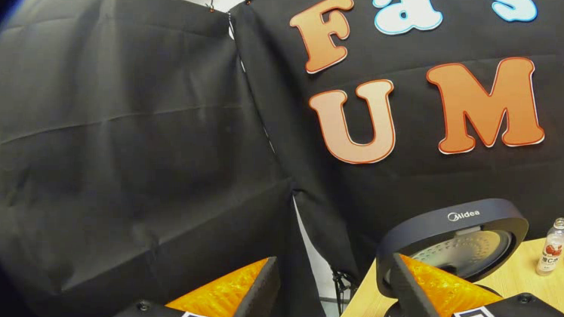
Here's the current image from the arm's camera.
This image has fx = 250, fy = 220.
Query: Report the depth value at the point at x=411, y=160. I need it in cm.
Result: I'd say 72.0 cm.
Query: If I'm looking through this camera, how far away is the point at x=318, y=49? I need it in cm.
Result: I'd say 82.1 cm.
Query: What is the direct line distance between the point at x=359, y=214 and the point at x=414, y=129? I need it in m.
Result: Estimated: 0.476 m.
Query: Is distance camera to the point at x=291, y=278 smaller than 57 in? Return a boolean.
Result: True
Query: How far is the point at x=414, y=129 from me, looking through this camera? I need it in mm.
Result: Roughly 688 mm.
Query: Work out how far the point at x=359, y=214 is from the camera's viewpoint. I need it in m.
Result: About 0.955 m.
